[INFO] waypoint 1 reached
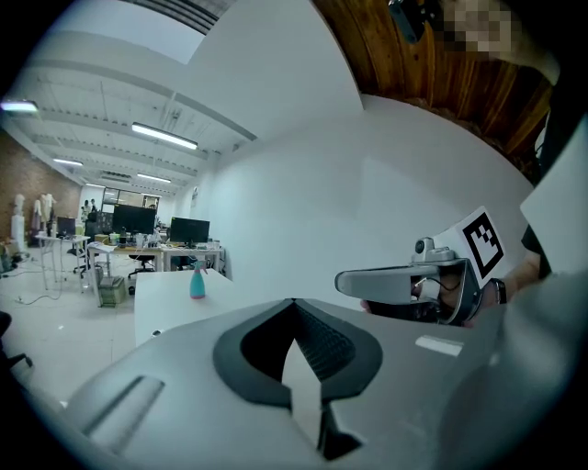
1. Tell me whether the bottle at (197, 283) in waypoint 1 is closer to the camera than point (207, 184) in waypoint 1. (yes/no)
Yes.
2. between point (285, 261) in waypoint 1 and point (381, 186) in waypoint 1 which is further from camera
My answer is point (285, 261) in waypoint 1.
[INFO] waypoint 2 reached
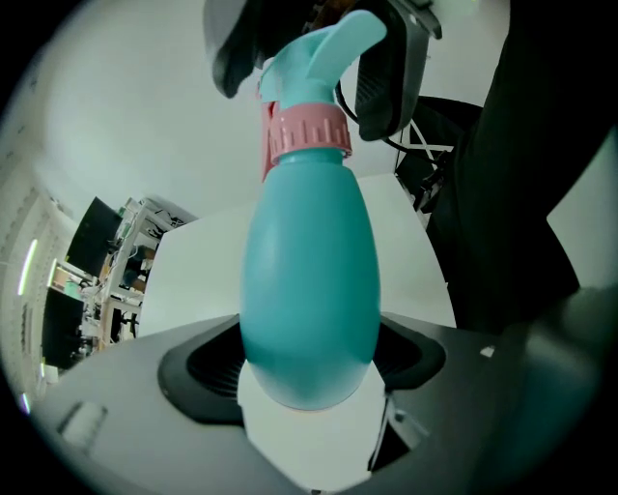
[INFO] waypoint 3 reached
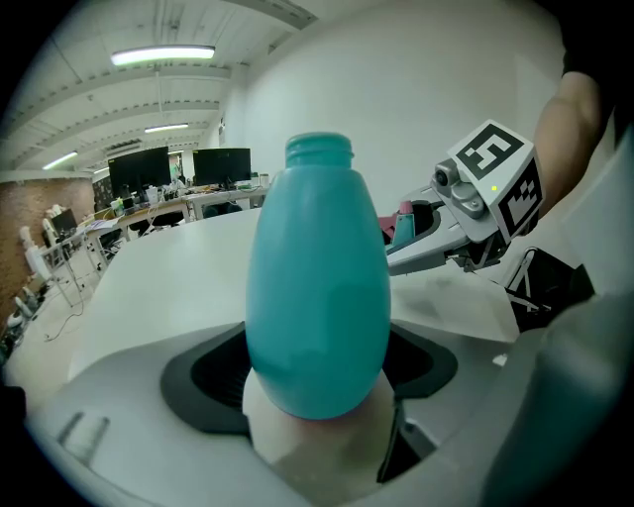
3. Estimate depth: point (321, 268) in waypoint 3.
Maybe 0.06 m.
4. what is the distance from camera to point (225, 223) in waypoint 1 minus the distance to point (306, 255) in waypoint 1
0.97 m behind.
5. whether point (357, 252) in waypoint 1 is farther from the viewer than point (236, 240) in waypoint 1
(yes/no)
No.
